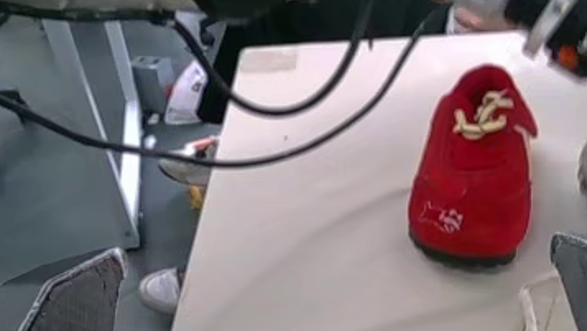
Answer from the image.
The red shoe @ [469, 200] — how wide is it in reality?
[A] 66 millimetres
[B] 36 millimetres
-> [A] 66 millimetres
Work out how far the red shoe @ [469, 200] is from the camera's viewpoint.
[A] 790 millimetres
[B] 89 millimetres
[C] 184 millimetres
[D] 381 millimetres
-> [D] 381 millimetres
